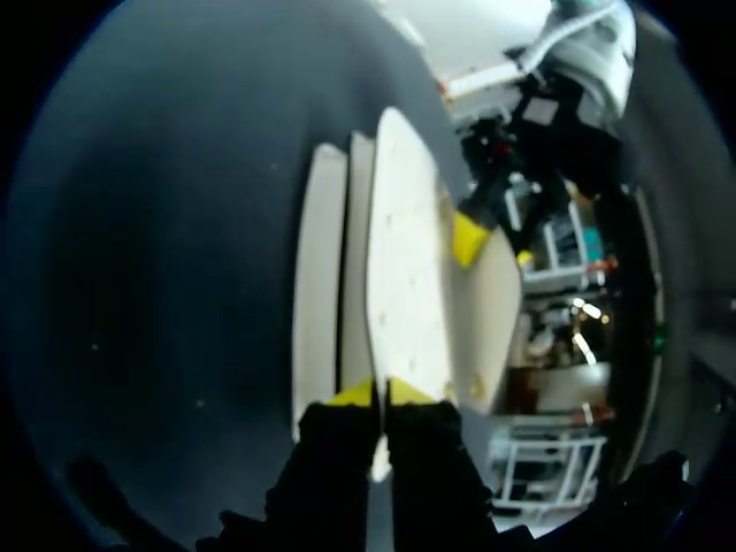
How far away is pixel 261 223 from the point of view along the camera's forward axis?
114 mm

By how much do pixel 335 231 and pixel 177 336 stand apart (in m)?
0.108

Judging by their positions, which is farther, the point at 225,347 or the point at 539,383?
the point at 539,383

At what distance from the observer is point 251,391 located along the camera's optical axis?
97mm

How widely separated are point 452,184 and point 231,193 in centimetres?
38.1

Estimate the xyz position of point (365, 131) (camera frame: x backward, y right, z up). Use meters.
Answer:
(-0.201, -0.013, 0.148)

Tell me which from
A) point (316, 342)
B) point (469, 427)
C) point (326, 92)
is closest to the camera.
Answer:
point (316, 342)

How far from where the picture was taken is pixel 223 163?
96 millimetres

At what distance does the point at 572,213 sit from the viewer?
1.903 m

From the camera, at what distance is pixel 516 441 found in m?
2.318

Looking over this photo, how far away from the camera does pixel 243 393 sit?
0.307 feet

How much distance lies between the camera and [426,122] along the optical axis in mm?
354

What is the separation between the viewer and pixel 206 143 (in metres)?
0.087

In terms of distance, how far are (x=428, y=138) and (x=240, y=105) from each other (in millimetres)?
321

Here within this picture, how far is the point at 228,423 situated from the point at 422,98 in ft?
1.800

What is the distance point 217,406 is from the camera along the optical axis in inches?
3.22

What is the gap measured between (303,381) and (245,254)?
7.2cm

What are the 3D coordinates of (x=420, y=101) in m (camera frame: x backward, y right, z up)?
(-0.361, 0.077, 0.346)

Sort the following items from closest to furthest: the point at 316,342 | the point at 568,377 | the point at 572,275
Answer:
1. the point at 316,342
2. the point at 572,275
3. the point at 568,377

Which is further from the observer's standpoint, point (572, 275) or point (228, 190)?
point (572, 275)

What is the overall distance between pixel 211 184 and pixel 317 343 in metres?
0.101

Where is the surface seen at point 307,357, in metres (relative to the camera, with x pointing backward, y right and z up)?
(-0.124, -0.038, -0.038)

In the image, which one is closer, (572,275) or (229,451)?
(229,451)
